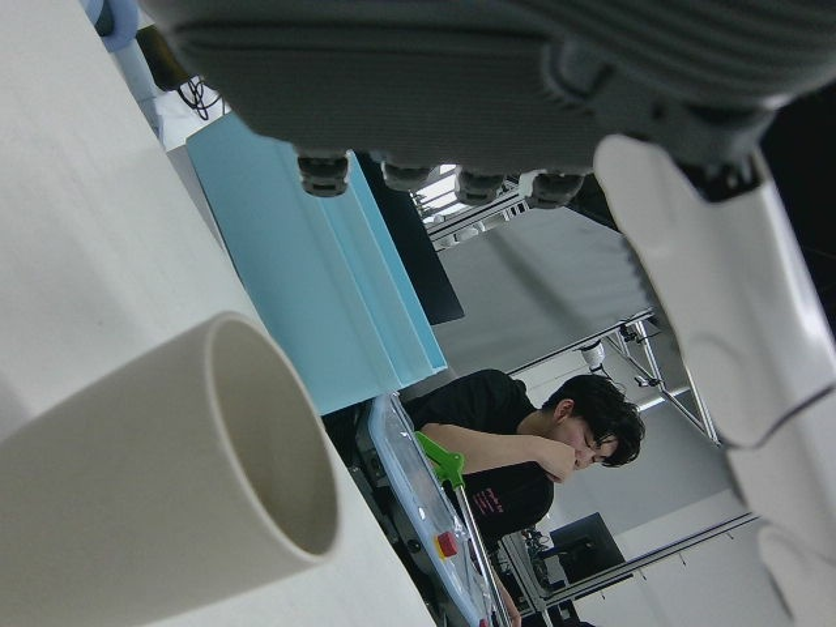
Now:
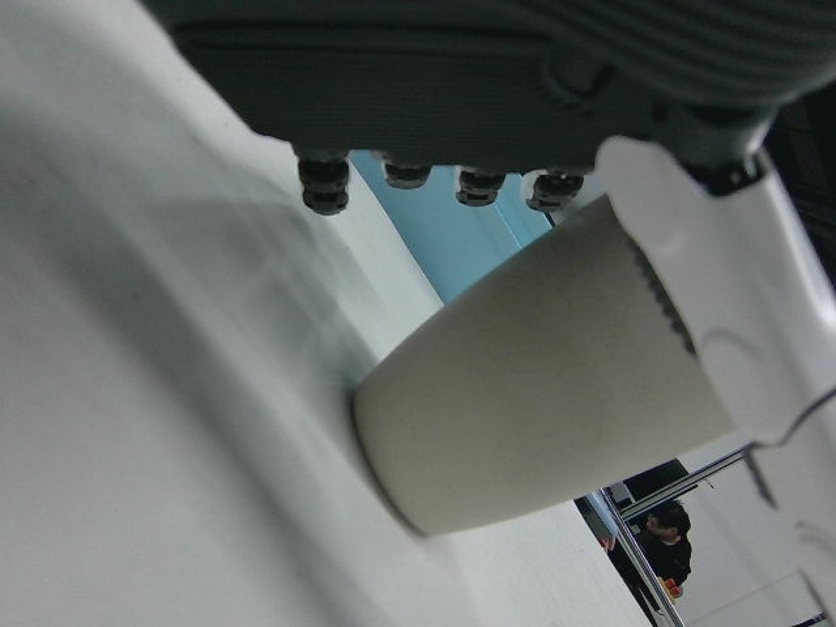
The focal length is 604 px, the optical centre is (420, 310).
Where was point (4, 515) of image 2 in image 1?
out of view
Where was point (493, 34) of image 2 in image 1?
on the gripper
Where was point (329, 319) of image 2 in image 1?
hidden
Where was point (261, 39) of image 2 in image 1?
on the gripper
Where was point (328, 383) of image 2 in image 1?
hidden
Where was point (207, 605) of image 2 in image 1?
out of view
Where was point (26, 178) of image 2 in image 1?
out of view
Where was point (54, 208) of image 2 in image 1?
out of view
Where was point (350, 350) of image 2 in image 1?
hidden
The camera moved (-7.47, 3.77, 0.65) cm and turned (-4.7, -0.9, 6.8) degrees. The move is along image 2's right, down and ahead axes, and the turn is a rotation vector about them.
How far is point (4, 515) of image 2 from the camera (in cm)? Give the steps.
Match in image 1: out of view, so can't triangulate
Estimated depth ~ 6.8 cm
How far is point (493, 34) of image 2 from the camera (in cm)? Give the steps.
Match in image 1: it moves with the camera, so can't triangulate
Estimated depth ~ 7.3 cm
